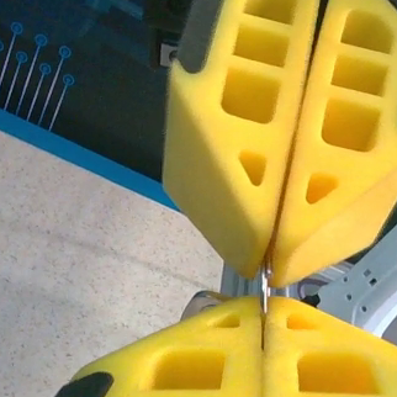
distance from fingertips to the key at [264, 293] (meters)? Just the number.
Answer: 0.011
